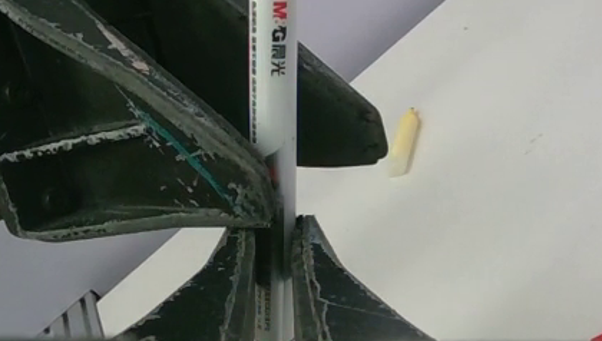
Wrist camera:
Where along the depth axis is the spot at pixel [310, 295], counting from the camera?
A) 9.5 cm
B) 6.4 cm
C) 13.9 cm
-> A) 9.5 cm
Checking: how far is the spot at pixel [6, 333] from my camera right now?
A) 142.1 cm
B) 451.3 cm
C) 79.7 cm
D) 253.2 cm
-> C) 79.7 cm
Work out which of the spot at pixel [500, 281] and the spot at pixel [194, 197] is closer to the camera.
A) the spot at pixel [500, 281]
B) the spot at pixel [194, 197]
-> B) the spot at pixel [194, 197]
In terms of depth, which comes first from the camera: the spot at pixel [204, 162] or the spot at pixel [224, 88]?
A) the spot at pixel [224, 88]
B) the spot at pixel [204, 162]
-> B) the spot at pixel [204, 162]
distance from camera to the spot at pixel [15, 274]?
A) 77.7 cm
B) 112.8 cm
-> A) 77.7 cm
